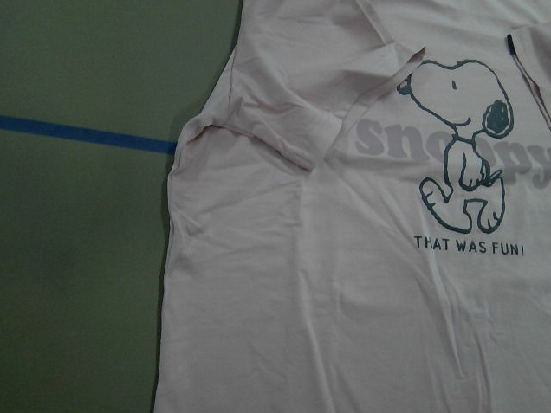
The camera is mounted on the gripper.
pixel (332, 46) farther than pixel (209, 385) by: 78 millimetres
